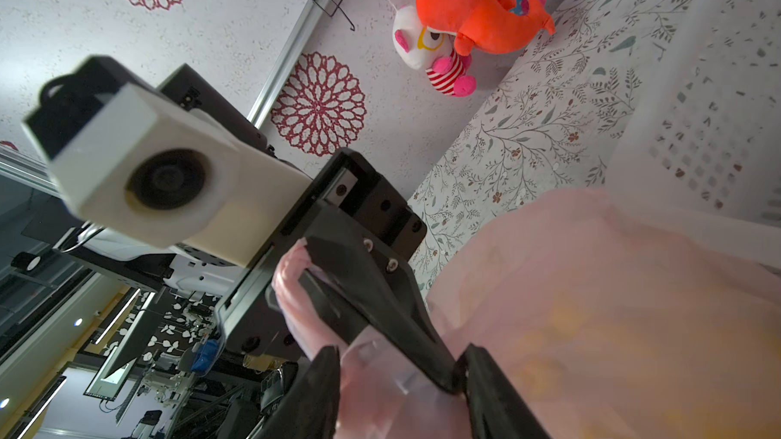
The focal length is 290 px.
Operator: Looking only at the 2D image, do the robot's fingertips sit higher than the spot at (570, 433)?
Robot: Yes.
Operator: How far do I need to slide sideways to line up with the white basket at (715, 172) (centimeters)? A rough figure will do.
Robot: For the white basket at (715, 172): 23 cm right.
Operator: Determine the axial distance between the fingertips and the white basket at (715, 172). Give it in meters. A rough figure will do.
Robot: The white basket at (715, 172) is 0.14 m ahead.
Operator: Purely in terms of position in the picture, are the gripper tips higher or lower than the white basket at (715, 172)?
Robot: The gripper tips are lower in the picture.
